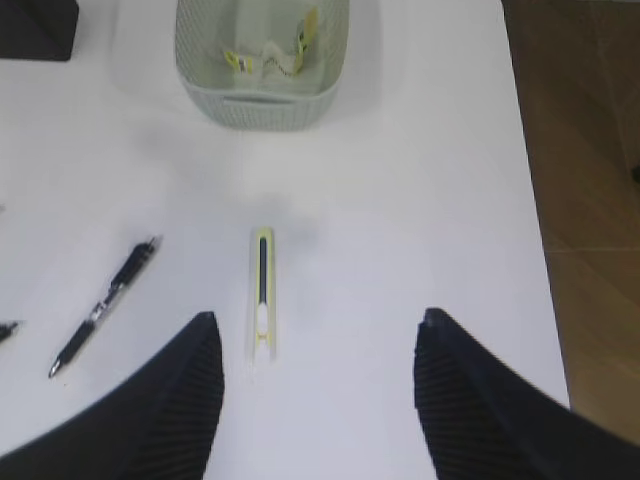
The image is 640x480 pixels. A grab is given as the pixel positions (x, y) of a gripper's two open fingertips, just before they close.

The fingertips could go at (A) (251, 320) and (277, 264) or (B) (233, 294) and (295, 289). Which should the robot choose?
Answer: B

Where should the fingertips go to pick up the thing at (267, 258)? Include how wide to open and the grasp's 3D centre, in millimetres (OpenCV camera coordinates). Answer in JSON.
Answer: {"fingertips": [[243, 297], [285, 294]], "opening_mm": 39, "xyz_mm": [-53, 69, 452]}

